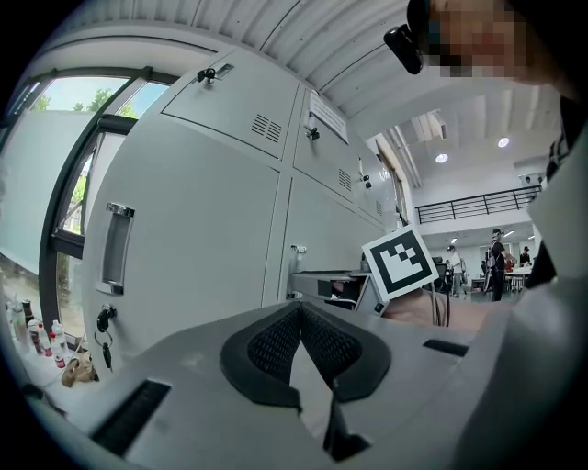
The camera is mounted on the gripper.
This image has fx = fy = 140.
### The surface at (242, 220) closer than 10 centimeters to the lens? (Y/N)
N.

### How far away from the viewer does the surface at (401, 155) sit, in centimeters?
389.0 centimeters.

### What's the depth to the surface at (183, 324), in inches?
5.4 inches.

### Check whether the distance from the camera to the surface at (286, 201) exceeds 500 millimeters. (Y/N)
N.

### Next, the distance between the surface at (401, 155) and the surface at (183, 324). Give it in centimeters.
619.3 centimeters.

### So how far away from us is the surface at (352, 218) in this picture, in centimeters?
42.9 centimeters.

